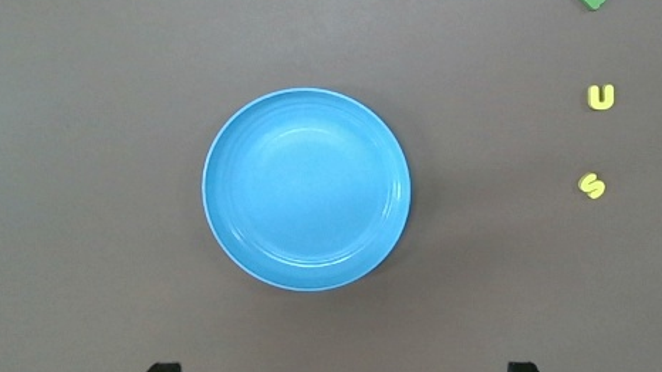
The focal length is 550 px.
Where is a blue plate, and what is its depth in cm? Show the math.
Location: (306, 173)
Opposite edges: (233, 116), (379, 262)
Size in the image = sqrt((379 - 233)^2 + (262 - 116)^2) = 206 px
True size ≈ 19.7 cm
Distance from the camera = focal length * true size / size in the image = 550 * 19.7 / 206 = 52.6 cm
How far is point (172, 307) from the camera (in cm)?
56.5
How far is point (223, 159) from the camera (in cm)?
52.5
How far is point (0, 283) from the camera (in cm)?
55.8
